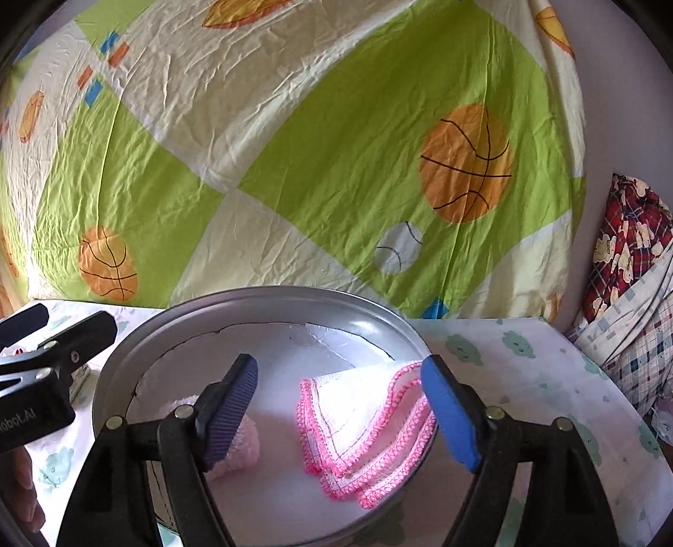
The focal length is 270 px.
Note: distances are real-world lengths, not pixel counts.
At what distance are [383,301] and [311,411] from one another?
0.691ft

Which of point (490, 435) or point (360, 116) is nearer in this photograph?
point (490, 435)

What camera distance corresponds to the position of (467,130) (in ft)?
0.895

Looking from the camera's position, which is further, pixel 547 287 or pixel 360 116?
pixel 547 287

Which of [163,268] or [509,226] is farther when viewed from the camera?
[163,268]

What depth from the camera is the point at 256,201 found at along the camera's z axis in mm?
312

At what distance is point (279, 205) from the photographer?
319 millimetres

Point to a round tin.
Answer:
[266,301]

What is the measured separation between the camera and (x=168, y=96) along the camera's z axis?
231mm

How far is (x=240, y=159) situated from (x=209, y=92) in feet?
0.335

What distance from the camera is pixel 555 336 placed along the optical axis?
296 mm

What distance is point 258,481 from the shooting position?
132 mm

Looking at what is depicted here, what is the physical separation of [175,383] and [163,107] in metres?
0.329

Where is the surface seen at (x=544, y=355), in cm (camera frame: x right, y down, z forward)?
(27.9, 10.5, 26.0)

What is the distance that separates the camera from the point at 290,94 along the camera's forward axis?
248 mm

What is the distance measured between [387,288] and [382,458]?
0.815 ft

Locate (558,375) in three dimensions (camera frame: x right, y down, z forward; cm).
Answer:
(27.0, 11.9, 21.9)

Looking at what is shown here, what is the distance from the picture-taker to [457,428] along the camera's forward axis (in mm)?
71
